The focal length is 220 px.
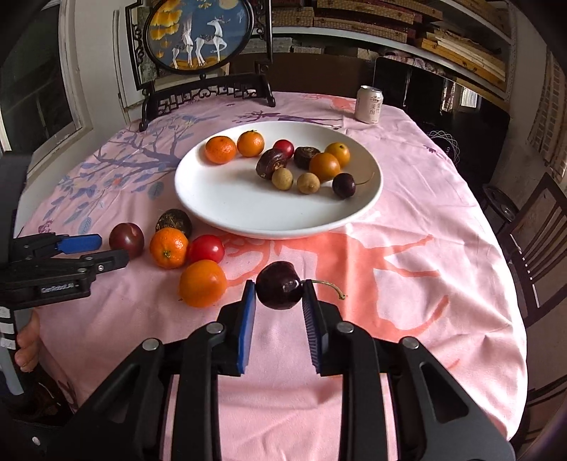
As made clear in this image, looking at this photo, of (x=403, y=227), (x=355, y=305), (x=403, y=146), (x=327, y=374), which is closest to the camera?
(x=327, y=374)

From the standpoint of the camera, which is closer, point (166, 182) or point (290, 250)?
point (290, 250)

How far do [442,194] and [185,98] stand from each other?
0.67 m

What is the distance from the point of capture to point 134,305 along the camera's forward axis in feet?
0.52

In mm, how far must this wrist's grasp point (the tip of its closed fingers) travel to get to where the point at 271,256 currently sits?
73

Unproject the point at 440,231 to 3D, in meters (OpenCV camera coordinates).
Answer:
(0.194, 0.000, 0.212)

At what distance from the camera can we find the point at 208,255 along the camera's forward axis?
179 mm

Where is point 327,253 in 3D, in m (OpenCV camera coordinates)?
(0.044, 0.021, 0.201)

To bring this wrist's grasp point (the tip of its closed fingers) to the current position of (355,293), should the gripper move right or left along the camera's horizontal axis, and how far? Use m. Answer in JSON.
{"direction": "right", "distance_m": 0.062}

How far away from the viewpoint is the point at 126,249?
0.17 metres

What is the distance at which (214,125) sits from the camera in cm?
41.2

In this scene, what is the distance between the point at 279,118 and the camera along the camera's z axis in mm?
433

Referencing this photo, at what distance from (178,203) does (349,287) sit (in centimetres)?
22.0

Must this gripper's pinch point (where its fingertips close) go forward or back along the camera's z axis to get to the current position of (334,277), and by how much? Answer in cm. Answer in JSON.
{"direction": "forward", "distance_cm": 5.4}

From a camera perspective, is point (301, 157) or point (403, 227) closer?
point (403, 227)

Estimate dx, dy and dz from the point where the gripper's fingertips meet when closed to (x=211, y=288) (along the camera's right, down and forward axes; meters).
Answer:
(-0.052, 0.006, 0.024)

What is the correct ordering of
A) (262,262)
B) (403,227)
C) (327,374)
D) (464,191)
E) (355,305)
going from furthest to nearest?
(464,191)
(403,227)
(262,262)
(355,305)
(327,374)

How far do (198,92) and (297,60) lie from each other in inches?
30.36

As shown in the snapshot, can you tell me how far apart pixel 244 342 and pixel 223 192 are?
211mm

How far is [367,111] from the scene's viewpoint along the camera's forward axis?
433 millimetres

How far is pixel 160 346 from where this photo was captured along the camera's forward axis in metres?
0.06

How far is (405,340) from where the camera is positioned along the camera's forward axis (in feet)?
0.21

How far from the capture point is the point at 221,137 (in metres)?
0.28

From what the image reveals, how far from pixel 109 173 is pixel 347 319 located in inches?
18.26

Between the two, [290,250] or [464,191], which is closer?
[290,250]

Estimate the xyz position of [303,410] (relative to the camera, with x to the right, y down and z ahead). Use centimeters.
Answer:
(1.5, 11.8, 10.8)

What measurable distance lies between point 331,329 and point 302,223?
14.9 centimetres
